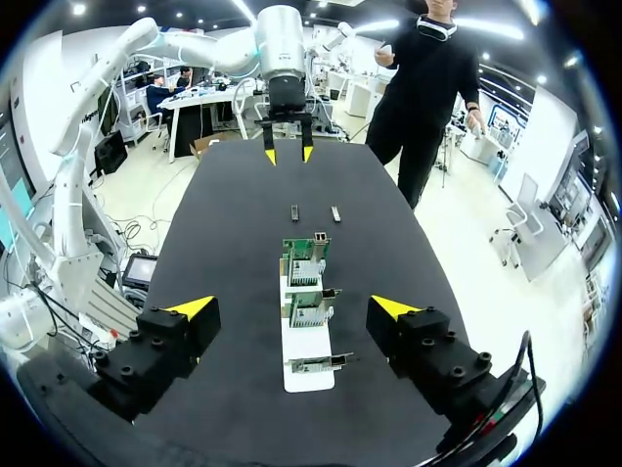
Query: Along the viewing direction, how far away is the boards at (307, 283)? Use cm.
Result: Approximately 36.1 cm.
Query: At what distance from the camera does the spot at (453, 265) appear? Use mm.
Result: 1425 mm or so.
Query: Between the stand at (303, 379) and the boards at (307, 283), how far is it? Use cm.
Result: Straight line: 17.0 cm.
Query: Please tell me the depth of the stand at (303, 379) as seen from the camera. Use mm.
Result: I'd estimate 270 mm.
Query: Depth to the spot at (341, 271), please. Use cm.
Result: Depth: 41.4 cm.
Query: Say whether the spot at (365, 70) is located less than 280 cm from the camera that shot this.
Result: no
